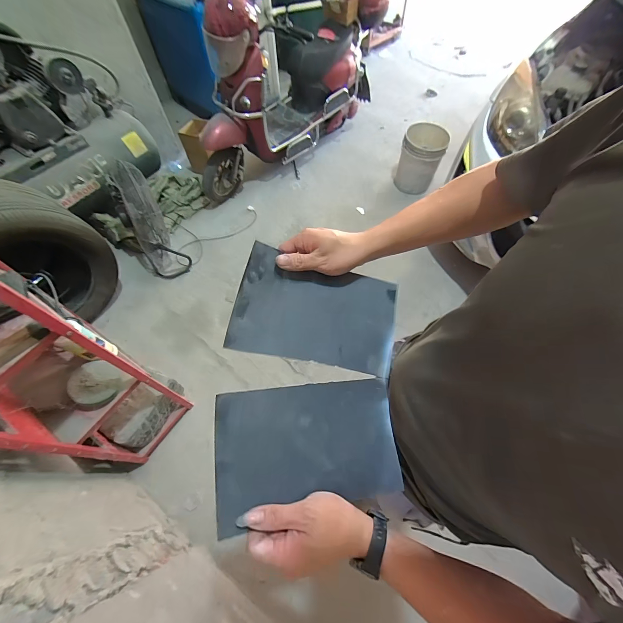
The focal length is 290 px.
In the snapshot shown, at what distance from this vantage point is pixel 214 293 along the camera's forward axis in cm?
169.6

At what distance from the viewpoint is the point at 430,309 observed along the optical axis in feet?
5.399

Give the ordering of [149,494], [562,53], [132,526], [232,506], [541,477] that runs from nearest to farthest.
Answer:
[541,477], [232,506], [132,526], [149,494], [562,53]

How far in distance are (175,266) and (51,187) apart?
27.25 inches

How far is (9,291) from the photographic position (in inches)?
21.74

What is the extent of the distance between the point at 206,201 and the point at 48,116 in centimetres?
83.4

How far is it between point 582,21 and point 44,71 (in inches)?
97.57

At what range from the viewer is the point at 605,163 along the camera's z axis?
202 millimetres

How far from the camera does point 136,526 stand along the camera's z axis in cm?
95.9

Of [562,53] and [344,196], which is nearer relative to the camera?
[562,53]

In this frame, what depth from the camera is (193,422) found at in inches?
52.83

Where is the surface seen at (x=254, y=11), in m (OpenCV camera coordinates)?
(-0.255, -1.353, 1.300)

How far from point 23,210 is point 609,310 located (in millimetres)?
1673

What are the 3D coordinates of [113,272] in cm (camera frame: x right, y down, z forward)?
(-102.3, -20.3, 148.7)

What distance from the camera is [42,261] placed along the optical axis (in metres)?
1.262

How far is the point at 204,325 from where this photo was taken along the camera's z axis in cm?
156.2

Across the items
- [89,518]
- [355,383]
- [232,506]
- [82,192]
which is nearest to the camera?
[232,506]

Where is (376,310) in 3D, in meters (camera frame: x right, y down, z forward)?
(0.093, -0.001, 0.411)

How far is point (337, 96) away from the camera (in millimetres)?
2028

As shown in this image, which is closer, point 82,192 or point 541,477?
point 541,477

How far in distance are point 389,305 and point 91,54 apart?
88.59 inches

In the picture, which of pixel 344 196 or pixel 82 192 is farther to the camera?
pixel 344 196

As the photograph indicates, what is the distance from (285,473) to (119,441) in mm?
1128
